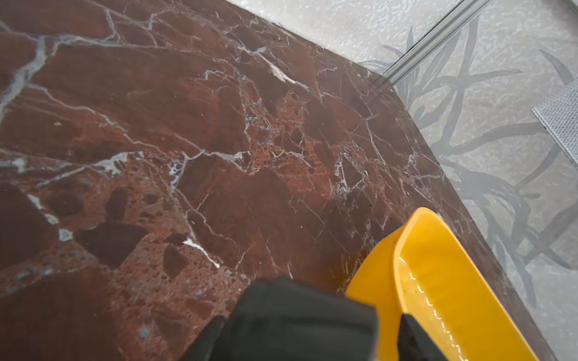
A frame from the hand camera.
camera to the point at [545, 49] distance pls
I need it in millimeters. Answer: Roughly 562 mm.
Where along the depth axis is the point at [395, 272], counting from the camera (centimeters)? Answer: About 20.7 cm from the camera.
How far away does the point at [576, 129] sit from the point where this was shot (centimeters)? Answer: Maybe 52.3 cm.
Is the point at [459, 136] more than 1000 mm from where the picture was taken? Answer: No
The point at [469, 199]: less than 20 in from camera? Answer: No
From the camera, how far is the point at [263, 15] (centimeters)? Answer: Somewhere near 45.4 cm.
